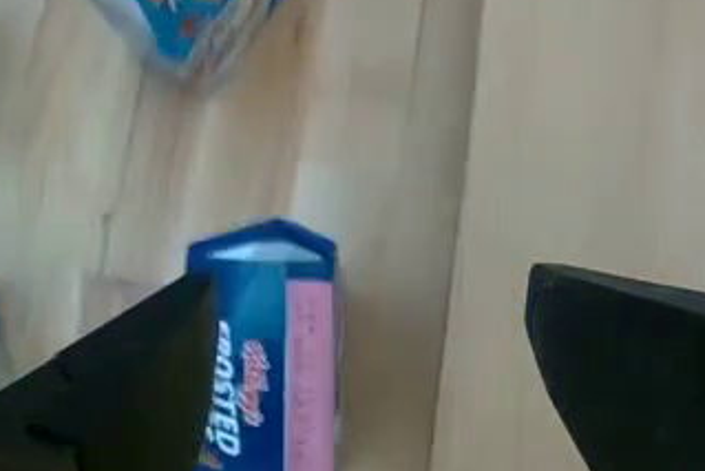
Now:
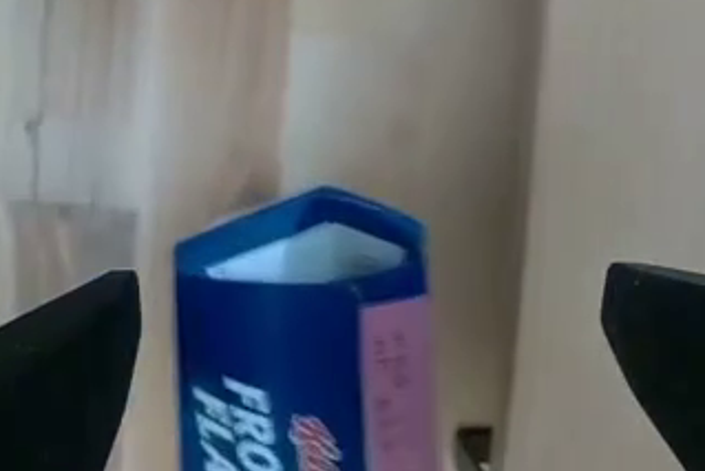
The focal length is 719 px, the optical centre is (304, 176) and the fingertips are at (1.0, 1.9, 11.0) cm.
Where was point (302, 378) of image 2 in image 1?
[252, 322]
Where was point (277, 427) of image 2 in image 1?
[234, 347]
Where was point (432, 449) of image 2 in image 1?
[328, 379]
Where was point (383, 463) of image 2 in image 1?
[295, 378]
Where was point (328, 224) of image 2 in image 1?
[279, 248]
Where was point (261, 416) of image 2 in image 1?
[227, 340]
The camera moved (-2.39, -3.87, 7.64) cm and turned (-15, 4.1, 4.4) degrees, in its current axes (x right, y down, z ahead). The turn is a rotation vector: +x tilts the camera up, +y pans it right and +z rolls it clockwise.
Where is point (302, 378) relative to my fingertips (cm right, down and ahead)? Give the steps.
In image 1: (252, 322)
Lens distortion: small
Corrected for the turn = (252, 322) rotated by (15, -4.1, -4.4) degrees = (205, 138)
Shift in y = 138 - 378 = -240 px
Pixels from centre = 138 - 176 = -38 px
Depth = (focal length × move down - pixels from centre × move ahead) / shift = (719 × (-3.87) - (-38) × 7.64) / (-240) = (-2782.53 - (-290.32)) / (-240) = -2492.21 / (-240) = 10.4 cm
Right of the camera = (x - centre x) × depth / focal length = (302 - 304) × 10.4 / 719 = 0.0 cm
Down from the camera = (y - centre y) × depth / focal length = (378 - 176) × 10.4 / 719 = 2.9 cm
Offset = (right, down, depth) - fingertips = (0.0, 2.9, 10.4) - (1.0, 1.9, 11.0) = (-1.0, 1.0, -0.6) cm
Would the fingertips close on that exact spot? yes
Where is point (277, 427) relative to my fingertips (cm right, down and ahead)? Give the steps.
In image 1: (234, 347)
Lens distortion: small
Corrected for the turn = (234, 347) rotated by (15, -4.1, -4.4) degrees = (190, 163)
Shift in y = 163 - 427 = -264 px
Pixels from centre = 163 - 176 = -13 px
Depth = (focal length × move down - pixels from centre × move ahead) / shift = (719 × (-3.87) - (-13) × 7.64) / (-264) = (-2782.53 - (-99.32)) / (-264) = -2683.21 / (-264) = 10.2 cm
Right of the camera = (x - centre x) × depth / focal length = (277 - 304) × 10.2 / 719 = -0.4 cm
Down from the camera = (y - centre y) × depth / focal length = (427 - 176) × 10.2 / 719 = 3.6 cm
Offset = (right, down, depth) - fingertips = (-0.4, 3.6, 10.2) - (1.0, 1.9, 11.0) = (-1.4, 1.7, -0.8) cm
Would the fingertips close on that exact spot? maybe
